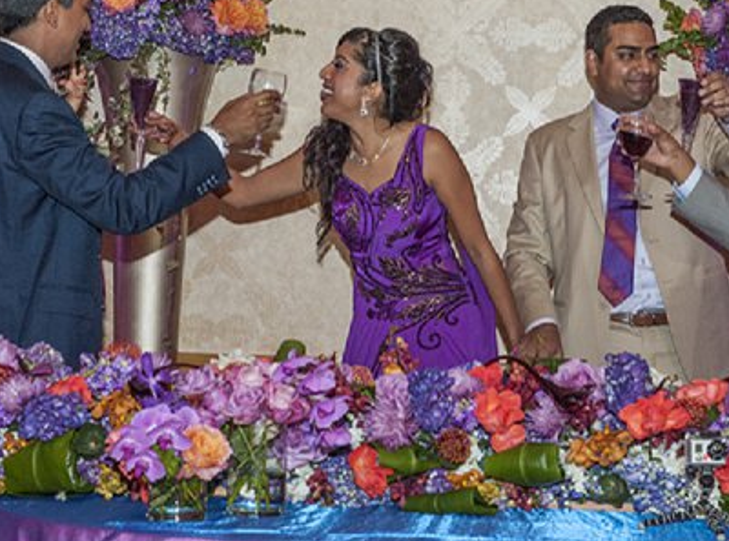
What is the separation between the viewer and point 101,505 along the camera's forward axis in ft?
9.60

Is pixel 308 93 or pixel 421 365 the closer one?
pixel 421 365

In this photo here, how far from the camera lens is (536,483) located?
2820mm

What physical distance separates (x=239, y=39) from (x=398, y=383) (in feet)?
8.03

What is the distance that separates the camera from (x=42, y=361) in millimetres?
3158

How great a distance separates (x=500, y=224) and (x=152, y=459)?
3.54 meters

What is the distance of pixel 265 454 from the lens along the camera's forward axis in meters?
2.84

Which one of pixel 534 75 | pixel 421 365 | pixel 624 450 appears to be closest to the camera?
pixel 624 450

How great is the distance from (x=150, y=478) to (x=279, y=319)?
3.50 m

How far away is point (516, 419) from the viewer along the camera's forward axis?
9.41ft

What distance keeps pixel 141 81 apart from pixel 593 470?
1.76 m

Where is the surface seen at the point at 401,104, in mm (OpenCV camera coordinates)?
(105, -468, 4615)

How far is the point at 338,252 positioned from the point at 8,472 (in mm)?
3259

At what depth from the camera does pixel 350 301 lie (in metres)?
6.15

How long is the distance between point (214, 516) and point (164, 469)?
157 mm

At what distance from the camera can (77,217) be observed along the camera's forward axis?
375 cm

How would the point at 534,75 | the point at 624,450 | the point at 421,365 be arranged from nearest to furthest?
1. the point at 624,450
2. the point at 421,365
3. the point at 534,75

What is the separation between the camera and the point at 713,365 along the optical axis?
473 cm

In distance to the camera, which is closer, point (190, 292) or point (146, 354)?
point (146, 354)

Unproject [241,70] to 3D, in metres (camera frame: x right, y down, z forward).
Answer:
(-0.47, -0.76, 6.21)

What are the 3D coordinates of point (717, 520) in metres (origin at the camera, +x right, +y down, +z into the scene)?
(0.59, 0.42, 2.73)

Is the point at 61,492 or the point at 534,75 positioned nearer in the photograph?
the point at 61,492

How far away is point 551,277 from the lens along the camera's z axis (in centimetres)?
503
